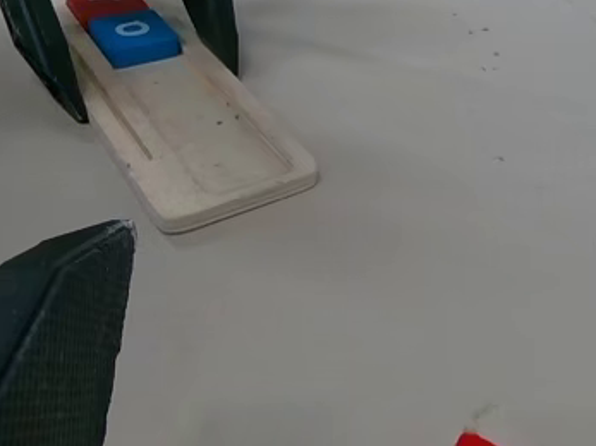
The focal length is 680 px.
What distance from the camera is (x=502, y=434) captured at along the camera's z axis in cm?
16.8

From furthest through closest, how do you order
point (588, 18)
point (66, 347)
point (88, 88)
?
point (588, 18), point (88, 88), point (66, 347)

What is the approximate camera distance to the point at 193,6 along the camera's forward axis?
0.291 m

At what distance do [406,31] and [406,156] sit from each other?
0.097 meters

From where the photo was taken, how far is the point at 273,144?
0.241 m

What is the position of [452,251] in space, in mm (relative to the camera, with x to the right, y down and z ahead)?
(48, 9, 213)

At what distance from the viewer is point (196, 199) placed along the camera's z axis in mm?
216

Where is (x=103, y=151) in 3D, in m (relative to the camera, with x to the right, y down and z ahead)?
(-0.068, -0.025, 0.238)

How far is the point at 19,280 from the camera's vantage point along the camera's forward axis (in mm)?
75

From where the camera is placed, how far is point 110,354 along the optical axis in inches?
3.56

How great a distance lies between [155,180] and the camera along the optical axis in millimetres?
222

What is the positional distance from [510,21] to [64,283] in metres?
0.308

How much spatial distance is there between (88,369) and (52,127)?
184 mm

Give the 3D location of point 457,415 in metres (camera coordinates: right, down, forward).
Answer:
(0.040, 0.048, 0.171)

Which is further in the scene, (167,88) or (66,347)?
(167,88)

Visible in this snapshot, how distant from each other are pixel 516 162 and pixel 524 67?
73mm

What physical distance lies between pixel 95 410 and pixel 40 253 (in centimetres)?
2.1

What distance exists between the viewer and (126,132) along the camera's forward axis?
242mm

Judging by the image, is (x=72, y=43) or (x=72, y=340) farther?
(x=72, y=43)

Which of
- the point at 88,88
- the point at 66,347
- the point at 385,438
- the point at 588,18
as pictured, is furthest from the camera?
the point at 588,18

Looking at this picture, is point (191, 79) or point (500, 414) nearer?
point (500, 414)

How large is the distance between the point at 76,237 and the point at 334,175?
154 millimetres

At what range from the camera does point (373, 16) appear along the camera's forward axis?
325 mm
